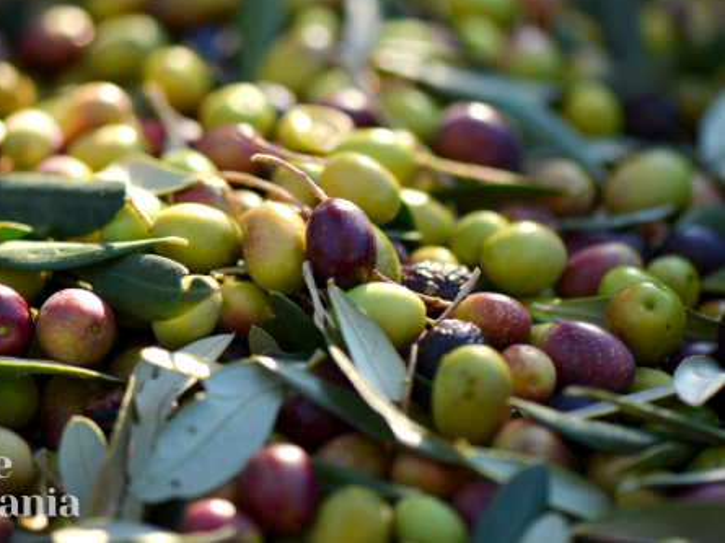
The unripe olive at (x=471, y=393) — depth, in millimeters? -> 258 millimeters
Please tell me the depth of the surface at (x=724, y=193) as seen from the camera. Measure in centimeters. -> 39.5 centimeters
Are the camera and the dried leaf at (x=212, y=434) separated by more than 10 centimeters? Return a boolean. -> true
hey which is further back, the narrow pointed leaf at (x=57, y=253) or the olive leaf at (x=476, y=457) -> the narrow pointed leaf
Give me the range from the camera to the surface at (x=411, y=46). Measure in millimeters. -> 437 millimeters
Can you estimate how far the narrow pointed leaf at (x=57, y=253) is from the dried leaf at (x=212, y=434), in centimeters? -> 6.4 centimeters
